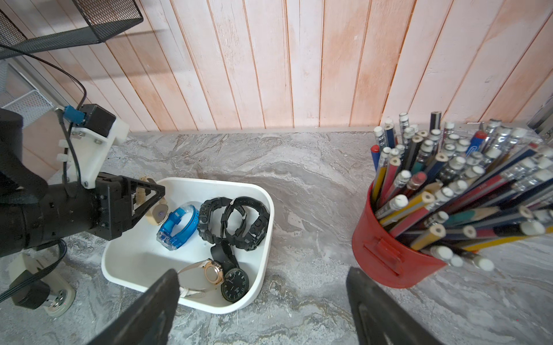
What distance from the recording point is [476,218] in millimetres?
130

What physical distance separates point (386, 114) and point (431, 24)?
0.15 m

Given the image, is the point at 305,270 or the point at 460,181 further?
the point at 305,270

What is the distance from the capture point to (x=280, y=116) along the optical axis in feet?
1.59

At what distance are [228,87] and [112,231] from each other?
365 millimetres

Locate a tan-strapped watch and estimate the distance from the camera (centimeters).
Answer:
[156, 213], 33.6 centimeters

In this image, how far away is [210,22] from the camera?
1.225 ft

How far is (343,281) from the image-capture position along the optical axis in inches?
10.48

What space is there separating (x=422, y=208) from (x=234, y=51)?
0.41 meters

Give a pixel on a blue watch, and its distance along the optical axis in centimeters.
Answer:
[177, 227], 35.5 centimeters

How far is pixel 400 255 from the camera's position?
0.614ft

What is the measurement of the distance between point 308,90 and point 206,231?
336 millimetres

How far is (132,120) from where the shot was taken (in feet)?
1.98

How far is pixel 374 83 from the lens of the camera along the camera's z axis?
1.246 feet

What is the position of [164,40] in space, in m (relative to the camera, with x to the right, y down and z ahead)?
(-0.217, -0.261, 0.416)

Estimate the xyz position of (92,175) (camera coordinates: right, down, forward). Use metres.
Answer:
(-0.199, 0.006, 0.223)

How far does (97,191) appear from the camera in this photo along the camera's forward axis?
22.4cm

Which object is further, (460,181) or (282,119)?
(282,119)
